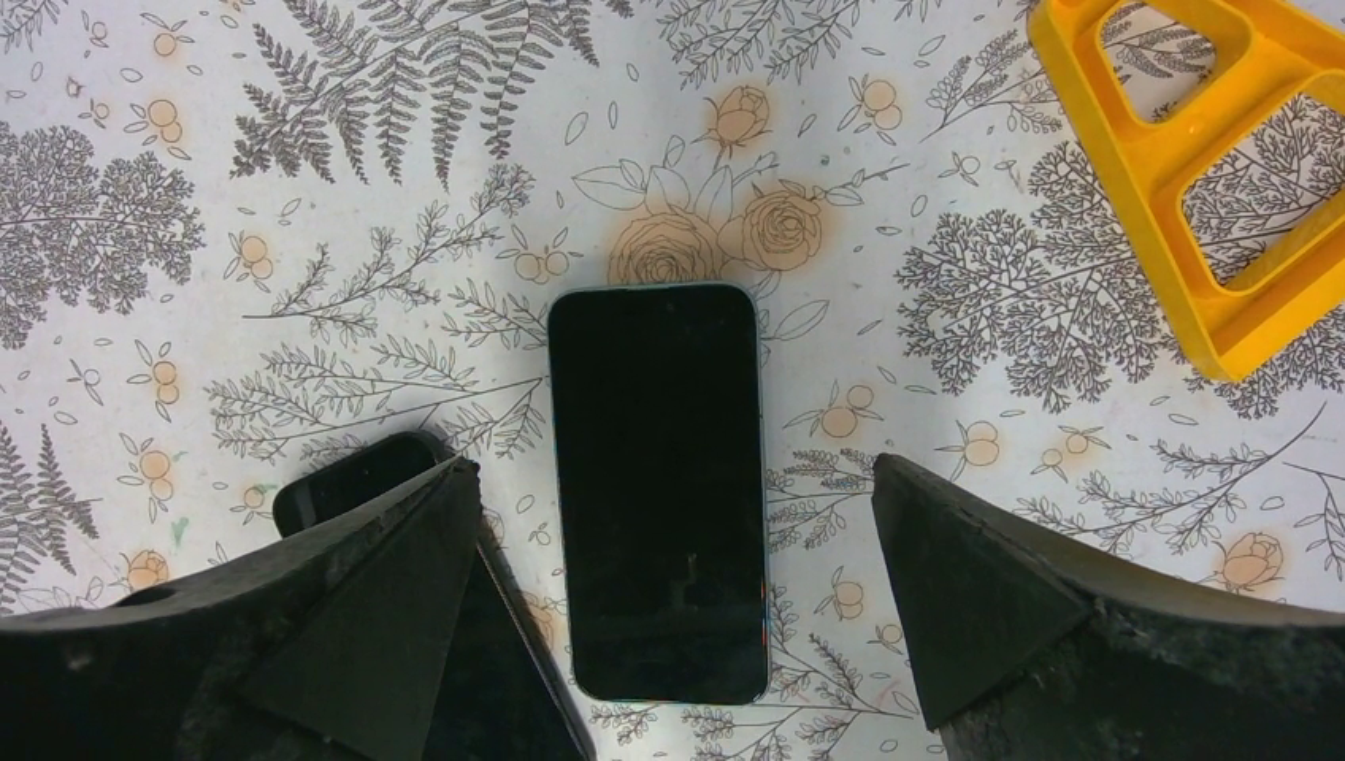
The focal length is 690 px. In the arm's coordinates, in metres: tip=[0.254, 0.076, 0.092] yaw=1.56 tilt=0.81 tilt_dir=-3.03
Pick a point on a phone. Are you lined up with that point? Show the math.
Phone: pixel (651, 347)
Going straight down, the gripper lands at: (708, 425)
Offset right in the image ≈ -0.019 m
Offset up in the image ≈ 0.025 m
Image right, in the arm's axes = (cos(yaw), sin(yaw)) = (cos(1.56), sin(1.56)) = (0.011, 1.000)
Image up, in the arm's axes = (-sin(yaw), cos(yaw)) = (-1.000, 0.011)
Move = offset right · image right + offset up · image up = -0.019 · (0.011, 1.000) + 0.025 · (-1.000, 0.011) = (-0.025, -0.019) m
Goal = tip + move = (0.254, 0.076) + (-0.025, -0.019) = (0.229, 0.057) m
Length of the move = √((-0.025)² + (-0.019)²) = 0.031 m
Lined up (within 0.02 m)? 0.031 ≥ 0.02, so no
